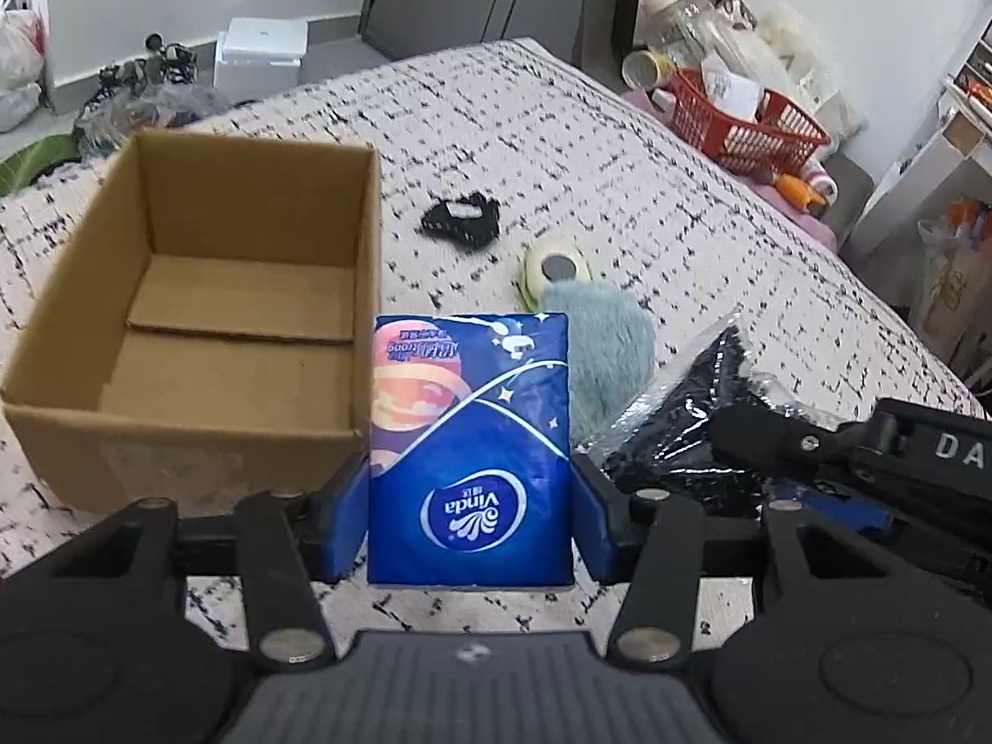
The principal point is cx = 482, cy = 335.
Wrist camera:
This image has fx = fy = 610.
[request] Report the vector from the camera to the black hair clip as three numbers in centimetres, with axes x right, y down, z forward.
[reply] (-0.7, -7.7, 44.9)
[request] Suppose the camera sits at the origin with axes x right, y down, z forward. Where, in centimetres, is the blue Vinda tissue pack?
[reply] (0.0, 2.8, 13.3)
